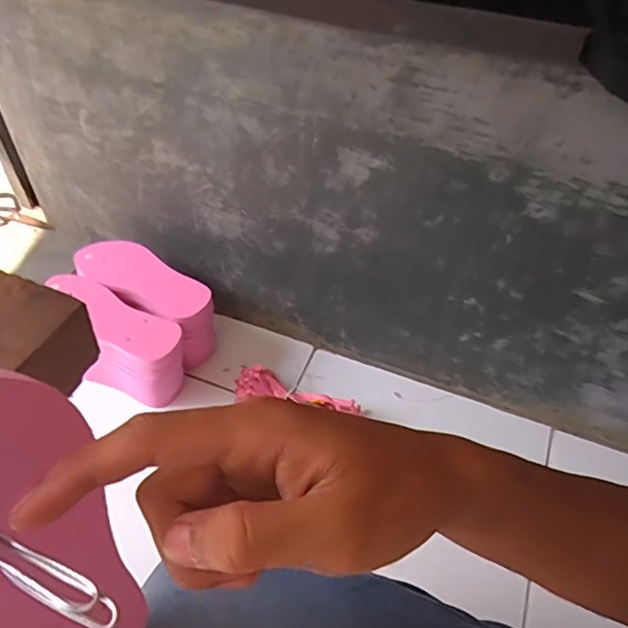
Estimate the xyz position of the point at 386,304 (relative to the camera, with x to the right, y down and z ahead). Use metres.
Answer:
(0.108, -0.013, 0.807)

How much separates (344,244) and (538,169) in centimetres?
27.3

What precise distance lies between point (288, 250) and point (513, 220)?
0.329 metres

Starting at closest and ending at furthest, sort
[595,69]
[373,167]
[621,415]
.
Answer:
[595,69] < [373,167] < [621,415]

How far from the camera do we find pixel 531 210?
0.614 m

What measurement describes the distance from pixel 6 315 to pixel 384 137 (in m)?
0.486

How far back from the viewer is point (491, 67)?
1.740 feet

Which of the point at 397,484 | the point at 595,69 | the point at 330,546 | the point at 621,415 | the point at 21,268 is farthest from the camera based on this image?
the point at 21,268

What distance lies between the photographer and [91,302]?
81.3cm

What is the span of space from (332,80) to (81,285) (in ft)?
1.596

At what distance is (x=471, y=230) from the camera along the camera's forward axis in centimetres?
66.3

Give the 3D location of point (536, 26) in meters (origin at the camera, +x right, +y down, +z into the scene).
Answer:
(0.235, -0.303, 0.573)

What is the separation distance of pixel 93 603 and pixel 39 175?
0.916 m

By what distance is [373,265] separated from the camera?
0.763m

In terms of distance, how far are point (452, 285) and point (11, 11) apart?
67.6cm

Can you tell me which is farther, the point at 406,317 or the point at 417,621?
the point at 406,317

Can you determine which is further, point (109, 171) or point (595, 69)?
point (109, 171)

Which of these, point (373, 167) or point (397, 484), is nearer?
point (397, 484)

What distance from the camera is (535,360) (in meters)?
0.763

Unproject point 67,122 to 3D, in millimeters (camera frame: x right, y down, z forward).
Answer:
(-367, -284, 807)

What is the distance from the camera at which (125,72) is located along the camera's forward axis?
703 mm

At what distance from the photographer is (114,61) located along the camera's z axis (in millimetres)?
697

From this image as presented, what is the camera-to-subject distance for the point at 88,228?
0.963 metres
